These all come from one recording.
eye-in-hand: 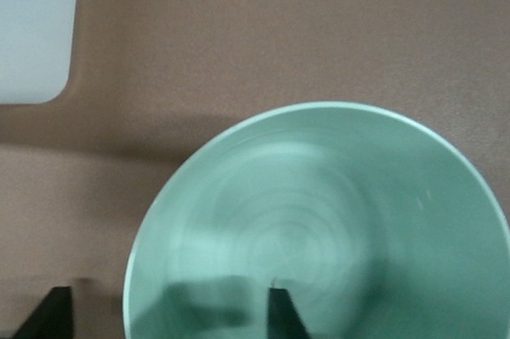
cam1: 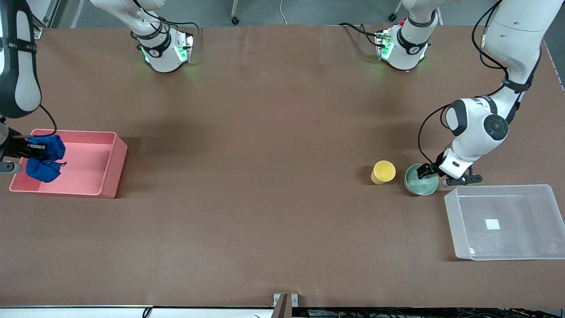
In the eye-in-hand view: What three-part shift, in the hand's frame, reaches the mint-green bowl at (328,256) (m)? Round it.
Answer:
right 0.07, up 0.02 and forward 0.01
